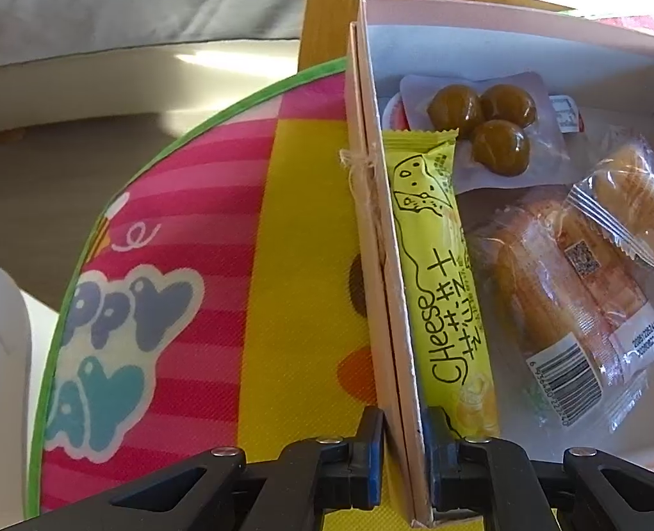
lens-to-point (115, 122) distance = 34.5 inches.
camera range gap point (289, 94) over point (507, 310) = 3.0 inches.
farther target (point (129, 234), point (0, 325)) = Point (0, 325).
point (129, 234) / point (86, 315) distance = 1.8 inches.
point (86, 315) distance to camera = 8.3 inches.
depth reading for point (515, 154) = 7.7 inches.
point (515, 154) → point (289, 94) length = 4.9 inches.
